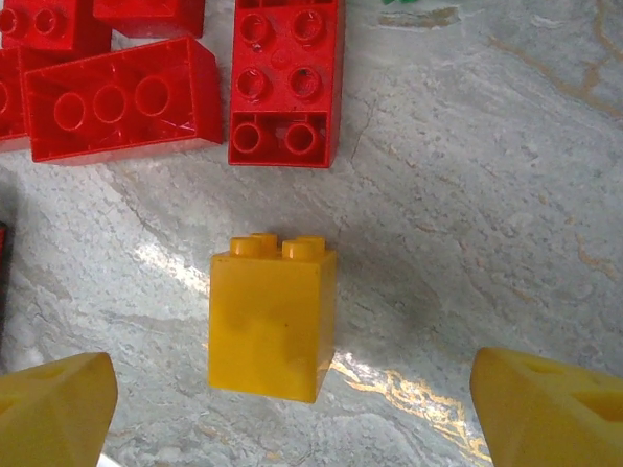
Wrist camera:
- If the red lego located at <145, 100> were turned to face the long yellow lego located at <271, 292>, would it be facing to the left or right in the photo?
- right
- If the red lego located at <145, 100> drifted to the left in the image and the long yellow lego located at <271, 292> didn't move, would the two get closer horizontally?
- no
